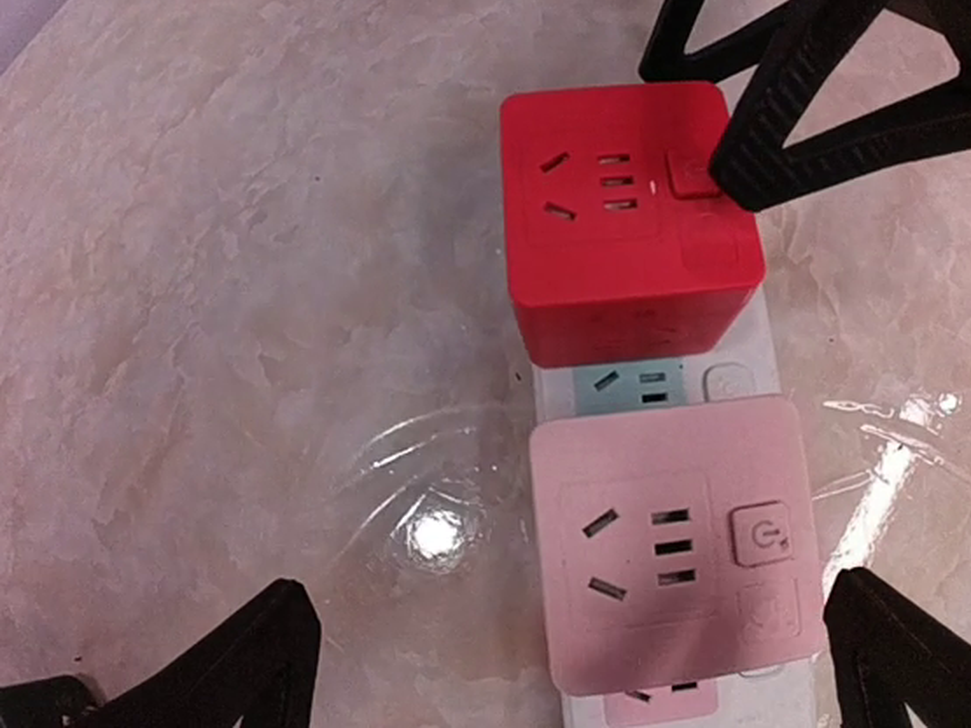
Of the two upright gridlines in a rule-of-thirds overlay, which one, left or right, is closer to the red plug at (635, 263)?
Right.
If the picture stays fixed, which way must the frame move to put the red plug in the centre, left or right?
Right.
